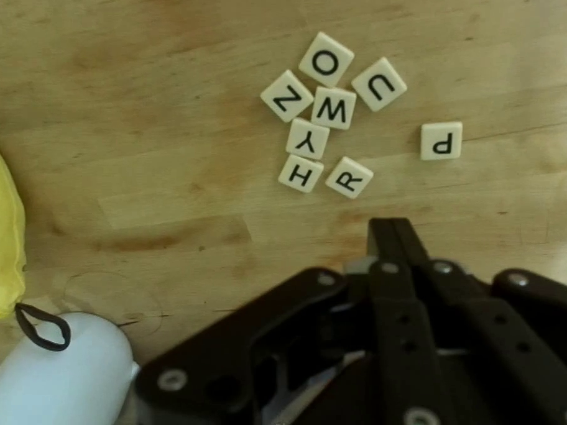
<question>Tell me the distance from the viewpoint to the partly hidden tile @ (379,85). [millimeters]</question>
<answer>Around 206 millimeters.</answer>
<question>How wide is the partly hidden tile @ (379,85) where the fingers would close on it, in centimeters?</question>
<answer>Best guess: 1.9 centimeters.</answer>
